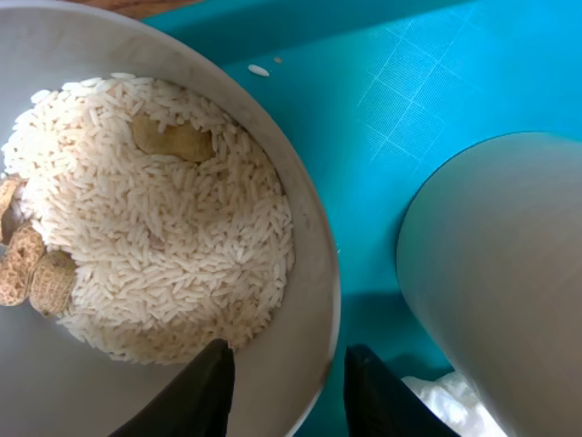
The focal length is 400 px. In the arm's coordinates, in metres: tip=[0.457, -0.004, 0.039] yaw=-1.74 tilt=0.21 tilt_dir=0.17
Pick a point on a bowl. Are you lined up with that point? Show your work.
Bowl: at (1, 376)
Where the gripper would land: (289, 330)
Offset right in the image ≈ -0.083 m
Offset up in the image ≈ -0.018 m
Image right, in the arm's axes = (cos(yaw), sin(yaw)) = (cos(-1.74), sin(-1.74)) = (-0.168, -0.986)
Image up, in the arm's axes = (-sin(yaw), cos(yaw)) = (0.986, -0.168)
Move = offset right · image right + offset up · image up = -0.083 · (-0.168, -0.986) + (-0.018) · (0.986, -0.168) = (-0.004, 0.085) m
Goal = tip + move = (0.457, -0.004) + (-0.004, 0.085) = (0.453, 0.081) m
Distance to move = √((-0.004)² + 0.085²) = 0.085 m
Lined up (within 0.02 m)? 0.085 ≥ 0.02, so no
